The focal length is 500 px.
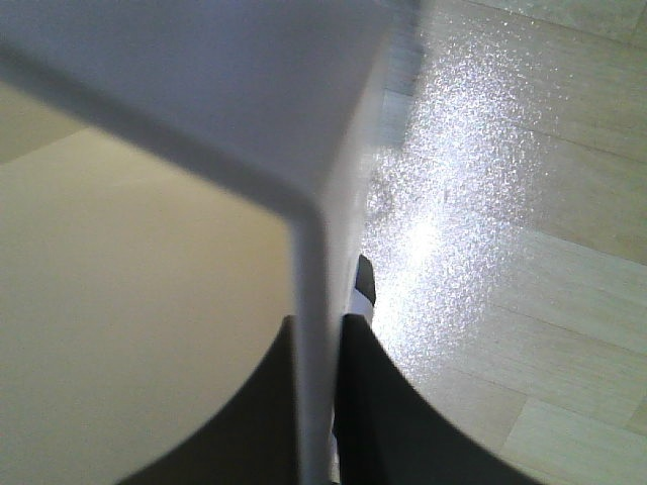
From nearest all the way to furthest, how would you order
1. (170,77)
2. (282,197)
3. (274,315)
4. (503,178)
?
(282,197) → (170,77) → (274,315) → (503,178)

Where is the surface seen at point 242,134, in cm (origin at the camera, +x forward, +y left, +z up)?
(7.6, 1.2, 1.4)

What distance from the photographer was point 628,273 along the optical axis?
0.656 metres

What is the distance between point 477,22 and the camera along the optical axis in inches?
23.80

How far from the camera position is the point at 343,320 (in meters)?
0.113

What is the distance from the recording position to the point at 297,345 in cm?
9.8

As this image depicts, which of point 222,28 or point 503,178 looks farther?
point 503,178

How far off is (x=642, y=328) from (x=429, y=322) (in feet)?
0.911

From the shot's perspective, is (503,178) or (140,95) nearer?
(140,95)

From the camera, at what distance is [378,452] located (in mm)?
66

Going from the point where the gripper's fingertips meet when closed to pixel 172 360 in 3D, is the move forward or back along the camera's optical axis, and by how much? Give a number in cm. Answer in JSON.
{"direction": "forward", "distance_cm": 11.6}

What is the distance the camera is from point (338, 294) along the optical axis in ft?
0.281

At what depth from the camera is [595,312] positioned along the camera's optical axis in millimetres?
679

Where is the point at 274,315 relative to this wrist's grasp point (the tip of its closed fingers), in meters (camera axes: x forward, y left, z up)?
(0.134, 0.024, -0.016)

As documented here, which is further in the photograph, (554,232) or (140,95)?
(554,232)

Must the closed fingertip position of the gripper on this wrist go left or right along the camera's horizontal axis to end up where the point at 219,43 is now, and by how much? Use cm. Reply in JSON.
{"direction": "left", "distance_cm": 2.5}

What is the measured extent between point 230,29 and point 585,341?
2.321 feet

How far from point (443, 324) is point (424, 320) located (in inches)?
1.09

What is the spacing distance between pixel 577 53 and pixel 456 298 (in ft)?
1.140

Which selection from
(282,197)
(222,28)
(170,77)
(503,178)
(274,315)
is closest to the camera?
(282,197)

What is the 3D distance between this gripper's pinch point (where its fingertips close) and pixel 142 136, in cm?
7.5

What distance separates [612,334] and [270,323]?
24.09 inches

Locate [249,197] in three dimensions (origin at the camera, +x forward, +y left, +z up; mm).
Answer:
(66, 10, 4)

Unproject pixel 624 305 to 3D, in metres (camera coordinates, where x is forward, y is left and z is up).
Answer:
(0.669, -0.400, -0.107)

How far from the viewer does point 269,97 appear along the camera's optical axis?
0.085 metres

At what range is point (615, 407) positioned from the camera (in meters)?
0.714
